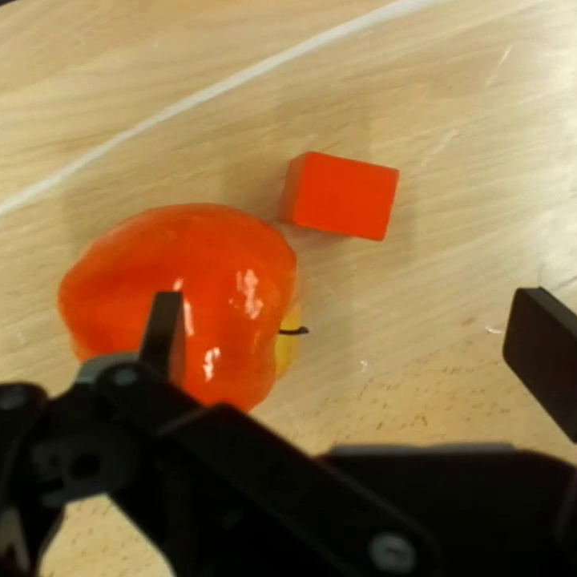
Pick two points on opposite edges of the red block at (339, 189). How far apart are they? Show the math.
Real size ≈ 2.7 cm
Edge pixels: (330, 232), (346, 159)
Size in pixels = sqrt((346 - 330)^2 + (232 - 159)^2) = 75 px
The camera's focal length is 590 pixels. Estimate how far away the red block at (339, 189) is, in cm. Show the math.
Depth = focal length * real size / size in pixels = 590 * 2.7 / 75 = 21.2 cm
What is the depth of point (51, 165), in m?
0.24
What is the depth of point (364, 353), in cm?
26.6
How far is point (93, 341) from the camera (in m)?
0.20
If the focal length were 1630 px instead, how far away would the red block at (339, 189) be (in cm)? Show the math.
Depth = focal length * real size / size in pixels = 1630 * 2.7 / 75 = 58.7 cm
